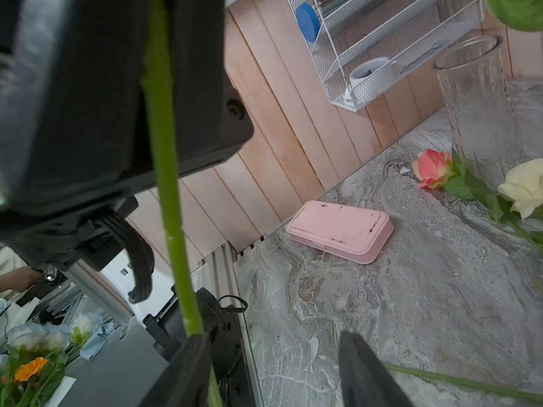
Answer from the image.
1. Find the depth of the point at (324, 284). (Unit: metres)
Maybe 0.482m.
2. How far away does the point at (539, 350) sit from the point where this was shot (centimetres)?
It's roughly 28.0cm from the lens.
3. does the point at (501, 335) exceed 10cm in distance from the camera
Yes
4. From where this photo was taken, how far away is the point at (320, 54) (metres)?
The point at (320, 54) sits about 0.609m away.
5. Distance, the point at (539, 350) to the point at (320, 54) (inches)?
They're about 22.2in apart.
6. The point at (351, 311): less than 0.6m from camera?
Yes
